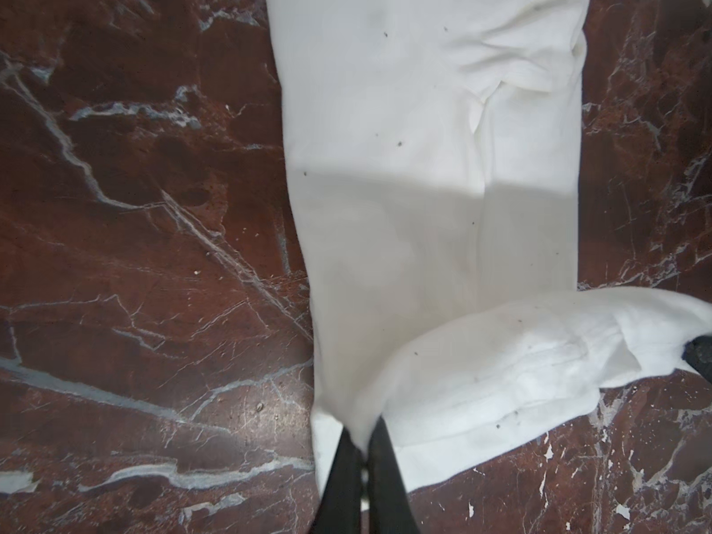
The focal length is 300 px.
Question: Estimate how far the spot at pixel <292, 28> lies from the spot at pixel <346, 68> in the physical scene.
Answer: Best guess: 0.033 m.

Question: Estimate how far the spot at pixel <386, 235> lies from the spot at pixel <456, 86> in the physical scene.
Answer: Best guess: 0.092 m.

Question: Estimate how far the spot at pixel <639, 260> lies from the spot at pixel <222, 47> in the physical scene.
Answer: Best guess: 0.350 m.

